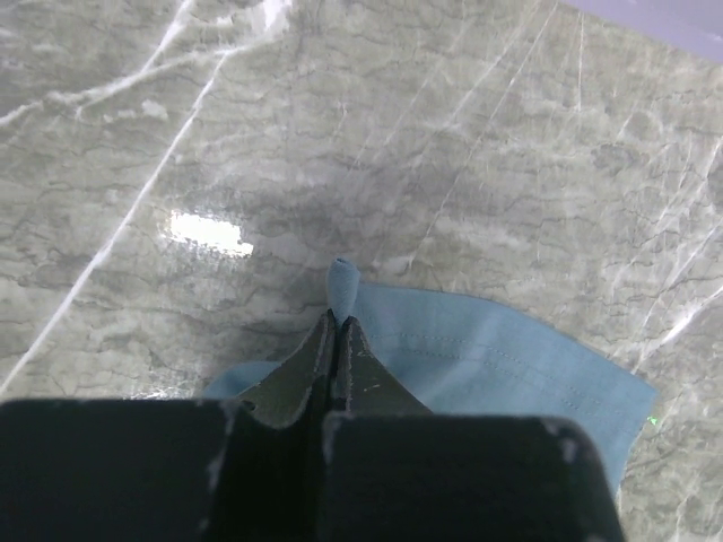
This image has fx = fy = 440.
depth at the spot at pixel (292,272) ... 170 millimetres
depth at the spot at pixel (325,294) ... 173 millimetres
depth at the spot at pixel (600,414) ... 200 millimetres
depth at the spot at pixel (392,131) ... 172 millimetres
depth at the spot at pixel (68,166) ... 153 millimetres
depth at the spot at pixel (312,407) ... 76 millimetres
